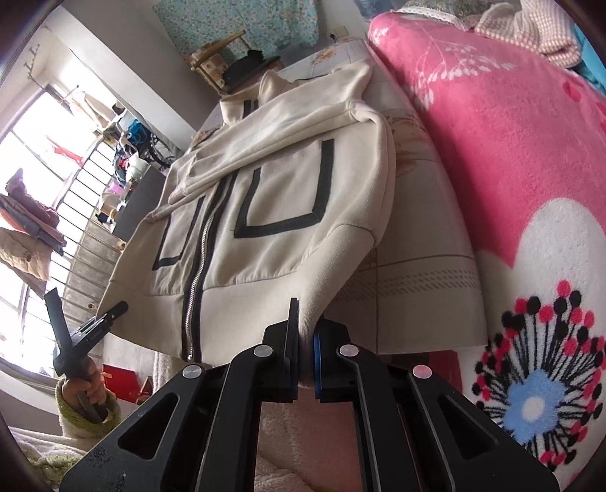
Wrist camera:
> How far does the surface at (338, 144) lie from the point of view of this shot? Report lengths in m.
I'd say 0.248 metres.
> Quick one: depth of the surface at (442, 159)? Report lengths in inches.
Roughly 7.8 inches from the viewpoint.
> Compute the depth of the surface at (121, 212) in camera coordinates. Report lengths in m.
1.182 metres or so.
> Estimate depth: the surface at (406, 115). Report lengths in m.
It's 0.219 metres away.
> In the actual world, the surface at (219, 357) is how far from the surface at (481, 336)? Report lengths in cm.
Approximately 23.3 centimetres.
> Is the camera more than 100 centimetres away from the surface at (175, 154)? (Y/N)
Y
